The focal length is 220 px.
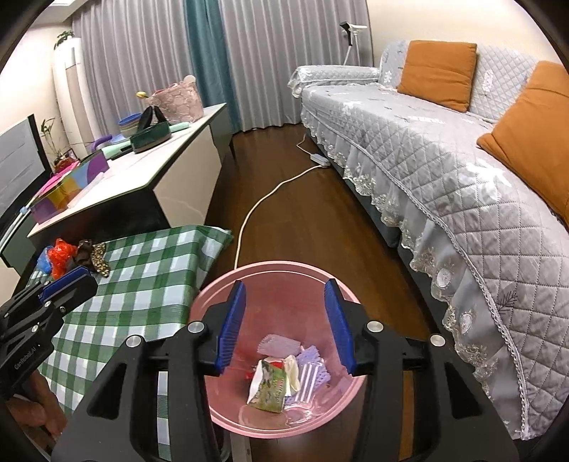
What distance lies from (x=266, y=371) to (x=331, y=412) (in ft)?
0.67

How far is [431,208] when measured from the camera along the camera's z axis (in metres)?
0.36

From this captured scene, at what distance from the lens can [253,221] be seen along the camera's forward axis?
0.88 meters

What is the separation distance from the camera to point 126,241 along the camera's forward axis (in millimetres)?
369

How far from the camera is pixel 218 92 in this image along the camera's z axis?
5.408 feet

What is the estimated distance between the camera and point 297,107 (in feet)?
6.22

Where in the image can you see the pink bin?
(227,282)

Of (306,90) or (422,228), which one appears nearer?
(422,228)

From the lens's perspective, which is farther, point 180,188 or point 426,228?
point 180,188

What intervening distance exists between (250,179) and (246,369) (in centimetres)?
98.8

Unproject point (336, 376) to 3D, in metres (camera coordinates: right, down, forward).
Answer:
(0.098, 0.270, 0.339)

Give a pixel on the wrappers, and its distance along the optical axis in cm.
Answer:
[271,382], 34.0 cm

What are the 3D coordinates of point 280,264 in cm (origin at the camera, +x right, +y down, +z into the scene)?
(-0.6, 4.7, 32.9)

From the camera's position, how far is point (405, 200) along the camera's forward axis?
1.503ft

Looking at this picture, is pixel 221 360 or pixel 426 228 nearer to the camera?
pixel 221 360

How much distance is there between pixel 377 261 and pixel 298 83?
1368mm

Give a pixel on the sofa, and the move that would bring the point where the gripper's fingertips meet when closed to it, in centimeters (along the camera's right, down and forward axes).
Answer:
(444, 170), offset (28.5, -14.9, 17.3)

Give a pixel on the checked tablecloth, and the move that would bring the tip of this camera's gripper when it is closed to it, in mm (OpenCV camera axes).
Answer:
(142, 284), offset (-221, 42, 151)

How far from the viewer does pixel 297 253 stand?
722 millimetres

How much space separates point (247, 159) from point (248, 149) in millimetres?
216

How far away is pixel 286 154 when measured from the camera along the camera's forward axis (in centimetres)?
139.2
